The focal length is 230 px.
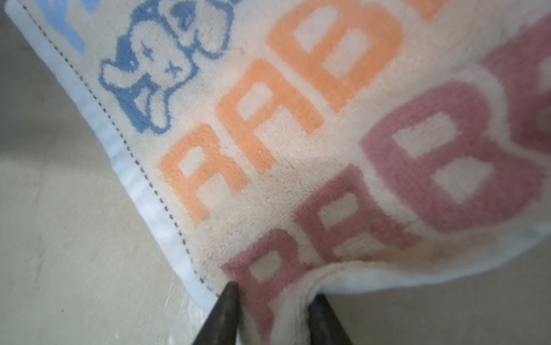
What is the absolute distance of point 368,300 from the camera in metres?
0.09

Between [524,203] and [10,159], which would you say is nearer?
[524,203]

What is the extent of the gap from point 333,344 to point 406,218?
48 millimetres

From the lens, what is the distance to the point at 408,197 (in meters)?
0.09

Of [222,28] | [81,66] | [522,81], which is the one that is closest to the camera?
[522,81]

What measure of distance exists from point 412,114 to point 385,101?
0.01 meters

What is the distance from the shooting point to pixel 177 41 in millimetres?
114

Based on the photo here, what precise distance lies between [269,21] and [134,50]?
75 millimetres

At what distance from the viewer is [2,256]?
0.477ft

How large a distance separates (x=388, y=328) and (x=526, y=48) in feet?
0.34

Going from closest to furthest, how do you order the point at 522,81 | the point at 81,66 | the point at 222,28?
the point at 522,81 < the point at 222,28 < the point at 81,66

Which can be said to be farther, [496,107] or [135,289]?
[135,289]

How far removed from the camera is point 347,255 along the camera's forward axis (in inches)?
3.59

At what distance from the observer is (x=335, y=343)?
0.214 ft

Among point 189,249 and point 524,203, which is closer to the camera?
point 524,203

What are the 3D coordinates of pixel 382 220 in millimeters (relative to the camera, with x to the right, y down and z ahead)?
(40, 17, 89)

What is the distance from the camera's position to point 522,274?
79mm

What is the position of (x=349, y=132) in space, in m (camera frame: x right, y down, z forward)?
(0.029, -0.015, 0.092)

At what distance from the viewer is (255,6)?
0.342ft

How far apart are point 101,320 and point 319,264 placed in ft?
0.39

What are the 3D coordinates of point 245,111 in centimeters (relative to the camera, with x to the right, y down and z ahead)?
(-1.4, -2.6, 10.5)

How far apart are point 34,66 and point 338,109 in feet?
0.63

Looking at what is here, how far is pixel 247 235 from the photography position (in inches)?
3.94
